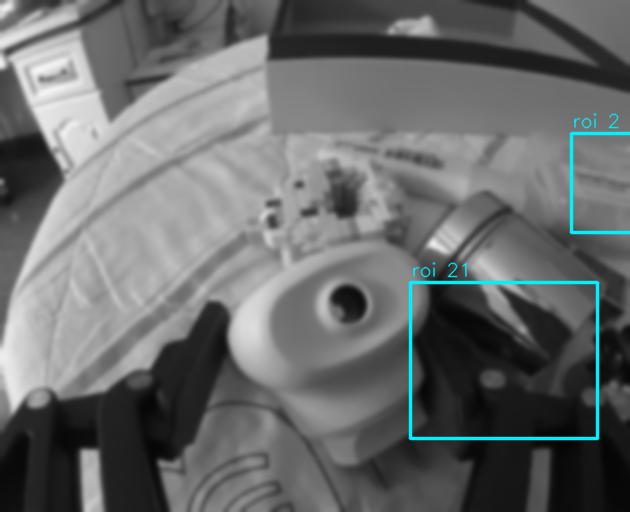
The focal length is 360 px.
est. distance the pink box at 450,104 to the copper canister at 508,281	5.4 inches
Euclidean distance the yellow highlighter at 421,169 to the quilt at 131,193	5.6 inches
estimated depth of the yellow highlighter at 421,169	6.2 inches
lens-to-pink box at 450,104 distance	7.4 inches
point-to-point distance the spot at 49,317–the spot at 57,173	65.3 inches
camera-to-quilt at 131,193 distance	6.5 inches
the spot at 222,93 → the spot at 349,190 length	5.9 inches
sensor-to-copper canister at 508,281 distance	3.6 inches
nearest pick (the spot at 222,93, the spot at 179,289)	the spot at 179,289
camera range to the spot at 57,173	52.3 inches
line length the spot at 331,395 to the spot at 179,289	3.1 inches
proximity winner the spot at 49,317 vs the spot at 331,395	the spot at 331,395
